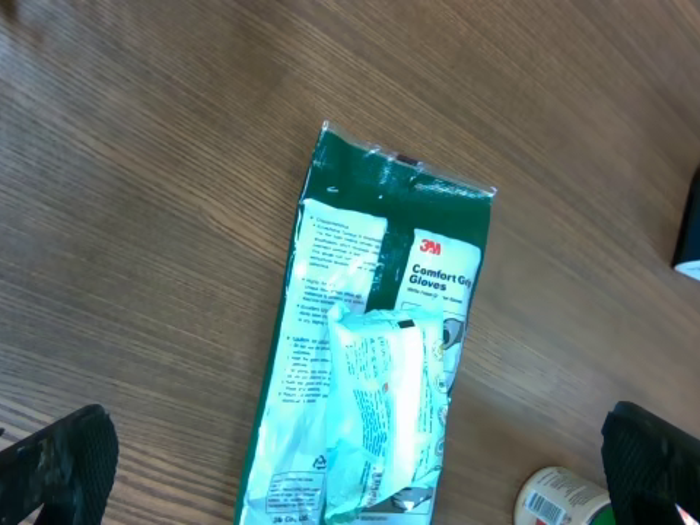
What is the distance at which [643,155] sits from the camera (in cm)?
39.0

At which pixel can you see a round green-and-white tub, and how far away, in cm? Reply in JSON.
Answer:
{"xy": [566, 498], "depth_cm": 32.1}

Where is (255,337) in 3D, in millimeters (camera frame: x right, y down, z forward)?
(-54, 43, 274)

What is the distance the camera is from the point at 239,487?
261mm

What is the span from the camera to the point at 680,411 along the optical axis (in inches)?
16.68

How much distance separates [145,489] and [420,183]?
23.6 centimetres

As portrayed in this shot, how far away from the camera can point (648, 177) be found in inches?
15.50

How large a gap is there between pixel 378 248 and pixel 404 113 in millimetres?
92

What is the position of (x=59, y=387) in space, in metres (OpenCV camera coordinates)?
(-0.145, 0.062, 0.238)

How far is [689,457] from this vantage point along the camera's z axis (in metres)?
0.070

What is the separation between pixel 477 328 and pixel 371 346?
0.113m

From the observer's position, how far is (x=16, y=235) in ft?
0.752

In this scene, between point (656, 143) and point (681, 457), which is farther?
point (656, 143)

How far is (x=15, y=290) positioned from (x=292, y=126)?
0.541 feet

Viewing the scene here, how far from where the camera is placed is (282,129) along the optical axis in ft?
0.904

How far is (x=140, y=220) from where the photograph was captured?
249 mm

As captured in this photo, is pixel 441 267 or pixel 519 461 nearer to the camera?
pixel 441 267

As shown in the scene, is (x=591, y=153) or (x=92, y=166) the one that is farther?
(x=591, y=153)
